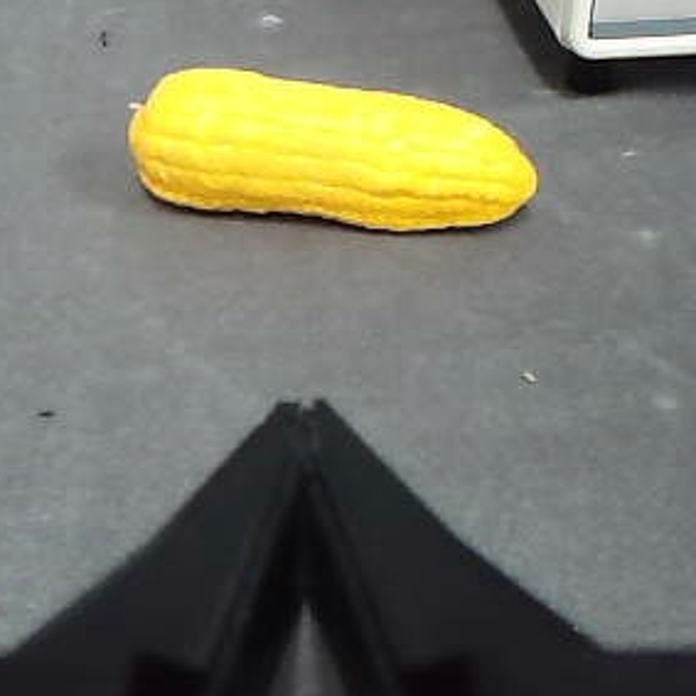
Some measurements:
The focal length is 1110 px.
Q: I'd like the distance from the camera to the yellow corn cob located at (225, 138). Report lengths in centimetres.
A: about 35.9 centimetres
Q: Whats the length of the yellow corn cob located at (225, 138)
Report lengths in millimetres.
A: about 134 millimetres
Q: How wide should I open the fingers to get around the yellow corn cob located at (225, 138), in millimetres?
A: about 44 millimetres
